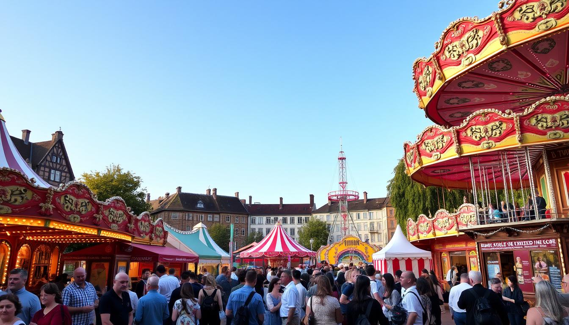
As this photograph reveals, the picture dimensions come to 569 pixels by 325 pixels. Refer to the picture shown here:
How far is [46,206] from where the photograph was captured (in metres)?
9.41

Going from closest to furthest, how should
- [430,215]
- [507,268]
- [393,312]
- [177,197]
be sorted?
[393,312]
[507,268]
[430,215]
[177,197]

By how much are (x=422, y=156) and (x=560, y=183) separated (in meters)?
4.64

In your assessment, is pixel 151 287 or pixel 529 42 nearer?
pixel 151 287

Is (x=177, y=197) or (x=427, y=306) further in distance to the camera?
(x=177, y=197)

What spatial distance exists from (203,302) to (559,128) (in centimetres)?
1059

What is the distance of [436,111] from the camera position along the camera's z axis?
1622cm

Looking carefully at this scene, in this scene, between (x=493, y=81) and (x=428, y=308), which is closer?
(x=428, y=308)

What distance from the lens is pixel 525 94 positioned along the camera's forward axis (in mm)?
14883

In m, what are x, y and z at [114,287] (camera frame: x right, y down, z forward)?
(-2.34, 1.72, 5.15)

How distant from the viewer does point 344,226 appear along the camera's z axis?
124ft

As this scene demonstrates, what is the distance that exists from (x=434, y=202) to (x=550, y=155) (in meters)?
14.7

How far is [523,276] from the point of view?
1205 cm

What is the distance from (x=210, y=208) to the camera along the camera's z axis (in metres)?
64.5

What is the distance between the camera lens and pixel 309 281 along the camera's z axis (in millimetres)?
8586

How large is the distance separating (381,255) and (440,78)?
9.38 metres

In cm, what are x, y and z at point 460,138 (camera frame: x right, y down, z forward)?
(580, -80, 1236)

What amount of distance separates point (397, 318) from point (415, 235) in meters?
18.0

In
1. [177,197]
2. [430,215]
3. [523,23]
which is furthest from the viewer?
[177,197]

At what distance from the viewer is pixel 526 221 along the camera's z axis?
11445 millimetres

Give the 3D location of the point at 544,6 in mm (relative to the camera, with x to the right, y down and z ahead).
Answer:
(6854, -4110, 9867)

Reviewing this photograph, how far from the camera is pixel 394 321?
198 inches

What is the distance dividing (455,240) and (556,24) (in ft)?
42.1
